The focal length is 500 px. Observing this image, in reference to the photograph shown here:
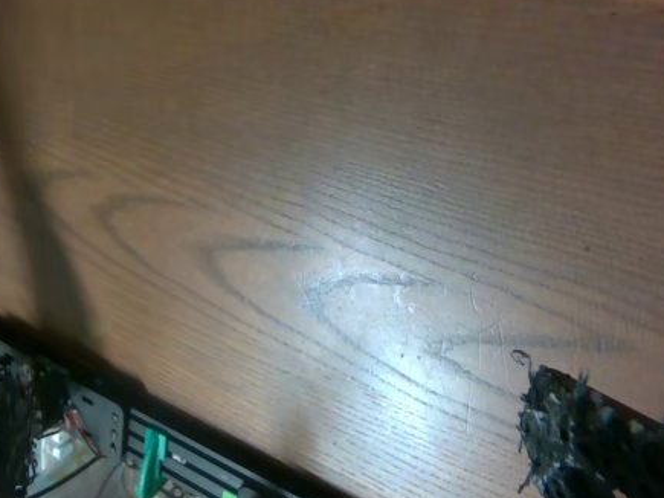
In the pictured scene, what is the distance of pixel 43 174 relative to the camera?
17.17 inches

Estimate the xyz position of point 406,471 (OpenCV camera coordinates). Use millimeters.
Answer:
(55, 169, 390)

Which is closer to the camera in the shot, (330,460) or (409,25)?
(409,25)

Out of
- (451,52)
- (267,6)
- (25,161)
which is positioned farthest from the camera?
(25,161)

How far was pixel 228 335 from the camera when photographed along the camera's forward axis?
1.354 feet

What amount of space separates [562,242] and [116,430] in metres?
0.409

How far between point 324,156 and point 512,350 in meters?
0.177

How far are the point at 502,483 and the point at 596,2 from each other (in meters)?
0.308

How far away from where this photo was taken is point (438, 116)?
1.033ft

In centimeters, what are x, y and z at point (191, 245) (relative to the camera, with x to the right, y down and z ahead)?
(-11.7, -0.3, 40.1)

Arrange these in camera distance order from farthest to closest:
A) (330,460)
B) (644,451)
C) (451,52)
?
(330,460) → (451,52) → (644,451)

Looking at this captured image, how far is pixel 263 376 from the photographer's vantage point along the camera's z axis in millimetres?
412

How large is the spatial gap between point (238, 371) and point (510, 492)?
220 mm

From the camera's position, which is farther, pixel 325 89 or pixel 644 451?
pixel 325 89

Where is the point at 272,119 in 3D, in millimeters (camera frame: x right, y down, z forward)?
(-43, -92, 349)

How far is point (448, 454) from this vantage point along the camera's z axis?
375 mm

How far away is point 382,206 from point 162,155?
7.19 inches

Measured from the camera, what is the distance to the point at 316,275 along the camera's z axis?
1.218 feet

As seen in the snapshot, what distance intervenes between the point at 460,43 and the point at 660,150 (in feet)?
0.395

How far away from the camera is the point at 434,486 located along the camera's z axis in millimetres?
386

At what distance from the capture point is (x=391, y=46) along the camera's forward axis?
0.312 meters

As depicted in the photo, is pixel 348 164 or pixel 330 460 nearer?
pixel 348 164

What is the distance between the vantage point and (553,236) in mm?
313
